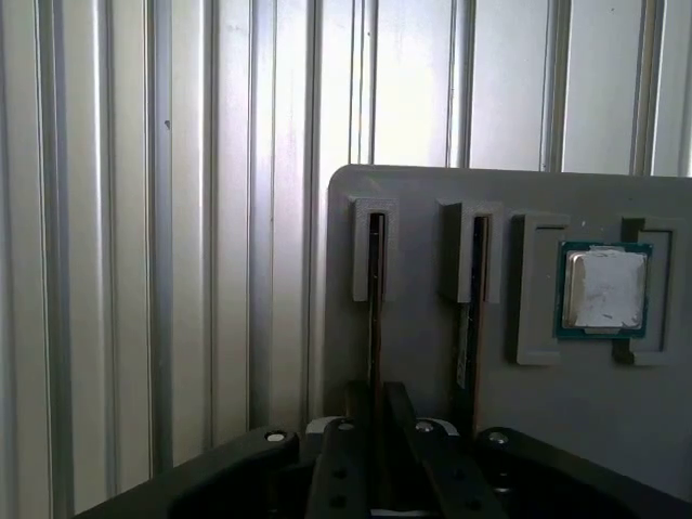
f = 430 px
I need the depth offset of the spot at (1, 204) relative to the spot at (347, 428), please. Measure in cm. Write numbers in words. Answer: five centimetres
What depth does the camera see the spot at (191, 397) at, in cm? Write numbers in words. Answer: seventeen centimetres
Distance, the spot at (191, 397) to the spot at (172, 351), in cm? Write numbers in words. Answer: two centimetres
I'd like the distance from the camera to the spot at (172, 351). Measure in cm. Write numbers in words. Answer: seventeen centimetres
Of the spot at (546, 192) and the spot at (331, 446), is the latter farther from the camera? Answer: no
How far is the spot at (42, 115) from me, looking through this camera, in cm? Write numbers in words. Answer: sixteen centimetres
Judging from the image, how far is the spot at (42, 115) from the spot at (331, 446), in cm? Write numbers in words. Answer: sixteen centimetres
